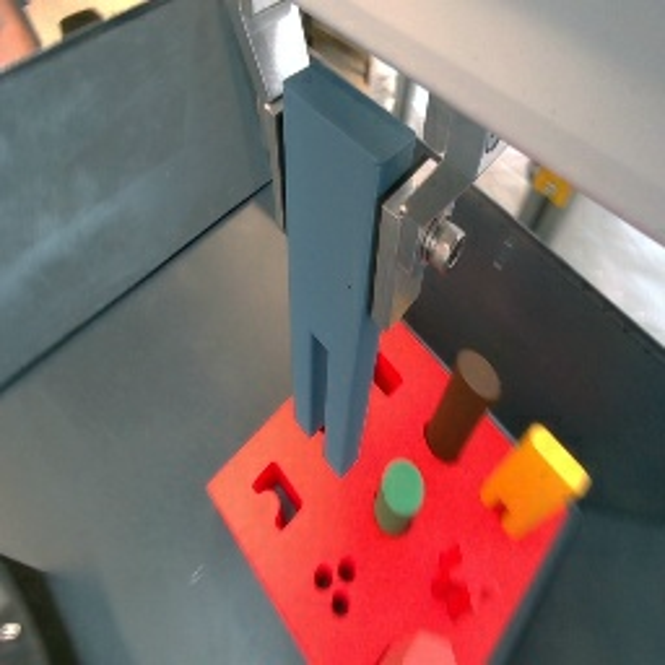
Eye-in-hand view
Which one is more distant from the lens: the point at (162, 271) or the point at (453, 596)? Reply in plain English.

My answer is the point at (162, 271).

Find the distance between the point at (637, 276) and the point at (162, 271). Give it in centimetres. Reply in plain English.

The distance is about 53.9 centimetres.

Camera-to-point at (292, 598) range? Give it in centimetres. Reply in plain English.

32.4 centimetres or so.

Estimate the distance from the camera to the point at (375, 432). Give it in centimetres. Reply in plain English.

Looks like 38.4 centimetres.

